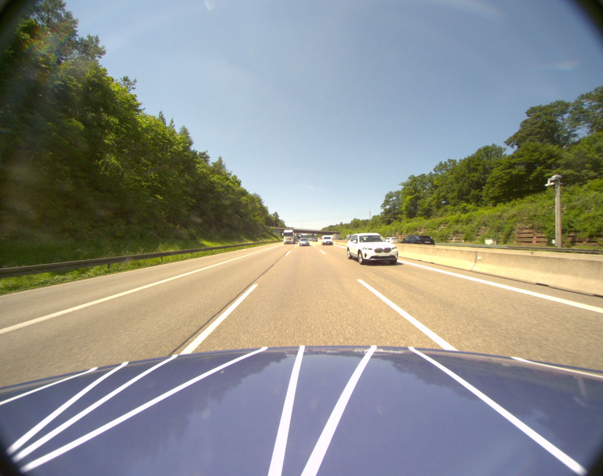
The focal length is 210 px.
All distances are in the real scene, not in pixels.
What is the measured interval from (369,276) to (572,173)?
182ft

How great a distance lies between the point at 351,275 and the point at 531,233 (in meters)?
34.0

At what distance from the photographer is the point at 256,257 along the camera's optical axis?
1862cm

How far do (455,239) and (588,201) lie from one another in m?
19.2

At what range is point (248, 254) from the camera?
22.5 m

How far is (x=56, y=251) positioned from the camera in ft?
37.6

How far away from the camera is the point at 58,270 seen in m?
8.45

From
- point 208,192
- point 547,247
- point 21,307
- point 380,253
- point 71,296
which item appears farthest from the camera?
point 208,192

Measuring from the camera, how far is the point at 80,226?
50.8 feet

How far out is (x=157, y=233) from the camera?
75.6ft

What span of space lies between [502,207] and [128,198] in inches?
1993

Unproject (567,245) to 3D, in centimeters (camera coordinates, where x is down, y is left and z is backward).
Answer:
(52, -2942, -2353)

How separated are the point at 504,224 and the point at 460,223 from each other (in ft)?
30.1

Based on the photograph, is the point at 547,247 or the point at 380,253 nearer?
the point at 380,253

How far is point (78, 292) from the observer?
7.25m

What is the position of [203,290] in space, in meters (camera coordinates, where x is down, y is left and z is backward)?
(1.66, 3.31, -7.06)

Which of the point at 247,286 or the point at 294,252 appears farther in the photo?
the point at 294,252

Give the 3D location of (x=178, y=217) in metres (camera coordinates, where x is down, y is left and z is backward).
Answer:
(-3.51, 19.36, -32.93)

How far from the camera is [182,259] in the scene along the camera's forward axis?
16615 mm

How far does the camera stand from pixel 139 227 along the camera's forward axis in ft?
70.2

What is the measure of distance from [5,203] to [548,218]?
50248mm

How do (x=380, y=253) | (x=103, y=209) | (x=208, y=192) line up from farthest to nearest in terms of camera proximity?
1. (x=208, y=192)
2. (x=103, y=209)
3. (x=380, y=253)
